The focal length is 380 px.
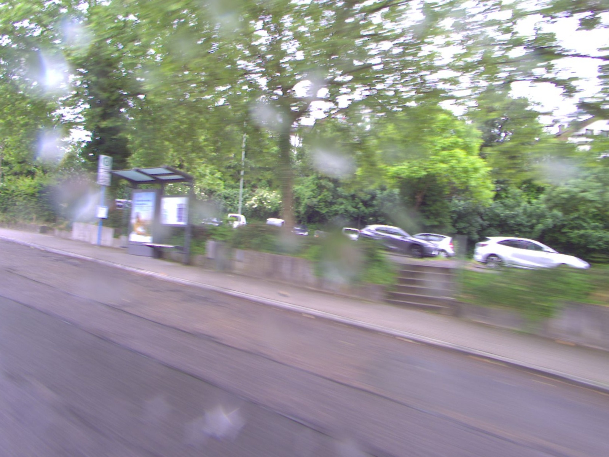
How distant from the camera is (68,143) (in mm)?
19692

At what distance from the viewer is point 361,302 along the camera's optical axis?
8.93 metres

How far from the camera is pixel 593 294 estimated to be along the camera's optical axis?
709 centimetres

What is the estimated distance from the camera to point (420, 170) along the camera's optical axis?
2272 centimetres

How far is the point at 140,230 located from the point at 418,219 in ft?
59.9

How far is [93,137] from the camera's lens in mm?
16113

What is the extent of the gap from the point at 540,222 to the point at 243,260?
36.6 metres

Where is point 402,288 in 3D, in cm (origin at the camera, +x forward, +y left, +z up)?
(935, -246, -146)

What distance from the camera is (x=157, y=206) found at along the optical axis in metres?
13.2

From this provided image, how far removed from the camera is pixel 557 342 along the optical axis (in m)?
6.93

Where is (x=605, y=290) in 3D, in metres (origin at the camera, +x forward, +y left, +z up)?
(6.95, -5.59, -1.11)

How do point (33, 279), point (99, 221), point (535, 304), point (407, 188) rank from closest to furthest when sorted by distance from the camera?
1. point (535, 304)
2. point (33, 279)
3. point (99, 221)
4. point (407, 188)

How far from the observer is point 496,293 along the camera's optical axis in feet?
26.0

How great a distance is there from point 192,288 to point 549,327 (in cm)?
772

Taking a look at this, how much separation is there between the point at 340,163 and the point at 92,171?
10.6 metres

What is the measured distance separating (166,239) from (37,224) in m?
9.64

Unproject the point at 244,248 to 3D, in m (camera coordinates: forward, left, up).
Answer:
(11.59, 1.84, -0.60)

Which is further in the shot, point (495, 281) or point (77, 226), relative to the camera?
point (77, 226)

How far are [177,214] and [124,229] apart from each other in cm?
425

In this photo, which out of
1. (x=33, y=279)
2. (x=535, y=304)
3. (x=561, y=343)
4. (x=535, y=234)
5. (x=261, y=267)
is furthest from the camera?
(x=535, y=234)

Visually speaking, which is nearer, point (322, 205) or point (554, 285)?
point (554, 285)

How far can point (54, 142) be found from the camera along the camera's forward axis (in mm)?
17744

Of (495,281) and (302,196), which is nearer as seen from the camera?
(495,281)
